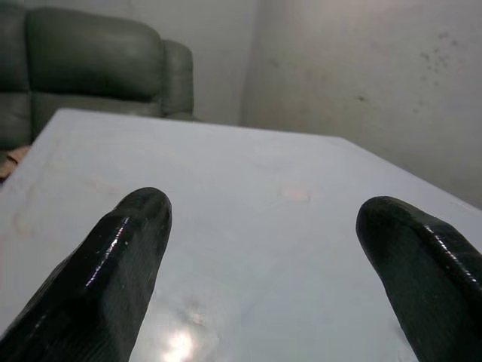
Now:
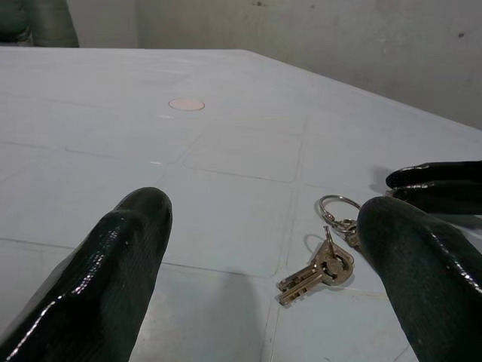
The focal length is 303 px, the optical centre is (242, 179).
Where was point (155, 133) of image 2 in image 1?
[271, 221]
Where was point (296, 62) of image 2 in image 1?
[390, 156]
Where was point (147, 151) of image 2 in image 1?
[266, 239]
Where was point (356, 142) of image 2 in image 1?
hidden
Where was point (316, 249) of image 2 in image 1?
out of view
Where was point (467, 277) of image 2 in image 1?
on the gripper
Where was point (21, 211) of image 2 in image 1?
[179, 279]
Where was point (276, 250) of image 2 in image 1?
out of view
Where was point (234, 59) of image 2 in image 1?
[332, 146]
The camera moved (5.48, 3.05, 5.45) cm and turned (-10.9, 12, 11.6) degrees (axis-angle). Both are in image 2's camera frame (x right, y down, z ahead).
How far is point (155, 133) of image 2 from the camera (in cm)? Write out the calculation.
Same point in image 1: (271, 221)
Lens distortion: small
Without the rotation = (271, 221) rotated by (10.9, -12, -11.6) degrees = (210, 163)
Shift in x = 210 - 155 = 55 px
Pixels from centre = 210 - 242 = -32 px
Depth = (focal length * move right - pixels from centre * move ahead) / shift = (303 * 5.48 - (-32) * 5.45) / 55 = (1660.44 - (-174.4)) / 55 = 1834.84 / 55 = 33.4 cm
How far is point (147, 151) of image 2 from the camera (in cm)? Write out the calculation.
Same point in image 1: (266, 239)
Lens distortion: small
Without the rotation = (266, 239) rotated by (10.9, -12, -11.6) degrees = (208, 181)
Shift in x = 208 - 147 = 61 px
Pixels from centre = 208 - 242 = -34 px
Depth = (focal length * move right - pixels from centre * move ahead) / shift = (303 * 5.48 - (-34) * 5.45) / 61 = (1660.44 - (-185.3)) / 61 = 1845.74 / 61 = 30.3 cm
